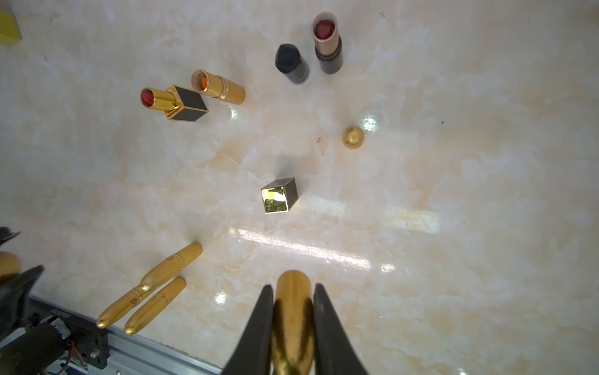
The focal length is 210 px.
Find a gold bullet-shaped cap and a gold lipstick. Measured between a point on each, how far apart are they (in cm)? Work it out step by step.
Gold bullet-shaped cap: pixel (148, 311), depth ~ 23.1 cm
Gold lipstick: pixel (209, 83), depth ~ 16.3 cm
Offset across the image ~ 22.6 cm
Depth offset = 23.1 - 16.3 = 6.8 cm
Total distance = sqrt(offset across the image**2 + depth offset**2) = sqrt(22.6**2 + 6.8**2) = 23.6 cm
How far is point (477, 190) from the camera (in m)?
0.177
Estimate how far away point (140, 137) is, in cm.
26.0
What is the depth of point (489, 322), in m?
0.192
